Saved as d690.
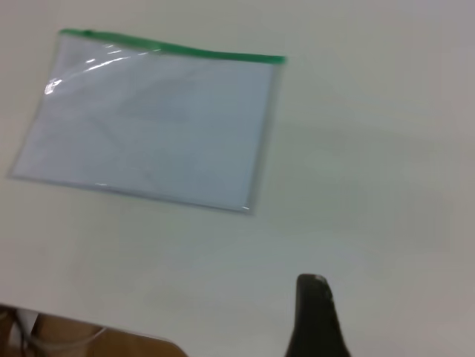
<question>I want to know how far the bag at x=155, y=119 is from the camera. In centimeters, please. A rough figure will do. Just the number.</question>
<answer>59</answer>
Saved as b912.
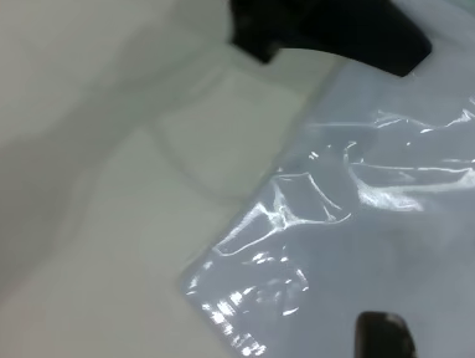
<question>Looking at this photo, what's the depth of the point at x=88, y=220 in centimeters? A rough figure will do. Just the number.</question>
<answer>48</answer>
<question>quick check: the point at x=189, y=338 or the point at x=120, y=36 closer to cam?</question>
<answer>point at x=189, y=338</answer>
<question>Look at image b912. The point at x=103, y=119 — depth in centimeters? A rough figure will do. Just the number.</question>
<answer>51</answer>
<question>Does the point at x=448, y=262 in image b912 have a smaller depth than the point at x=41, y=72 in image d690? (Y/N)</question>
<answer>Y</answer>
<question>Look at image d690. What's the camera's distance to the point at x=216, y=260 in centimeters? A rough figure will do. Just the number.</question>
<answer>50</answer>
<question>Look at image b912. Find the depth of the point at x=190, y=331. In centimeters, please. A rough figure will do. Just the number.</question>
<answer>42</answer>
